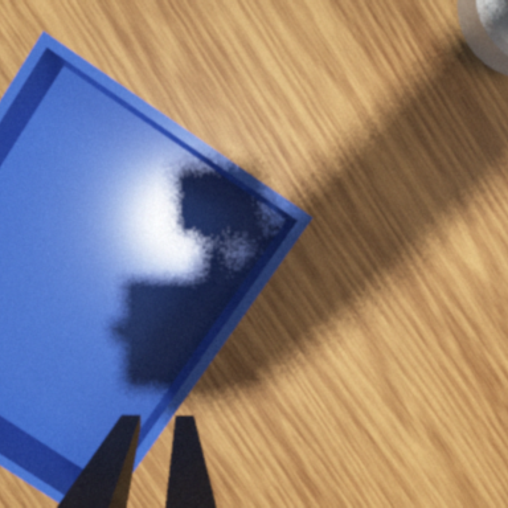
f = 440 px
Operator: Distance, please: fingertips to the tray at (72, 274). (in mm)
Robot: around 157 mm
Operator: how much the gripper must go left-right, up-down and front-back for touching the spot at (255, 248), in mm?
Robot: right 50 mm; up 38 mm; forward 141 mm
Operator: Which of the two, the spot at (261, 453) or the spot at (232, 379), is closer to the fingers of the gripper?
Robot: the spot at (232, 379)
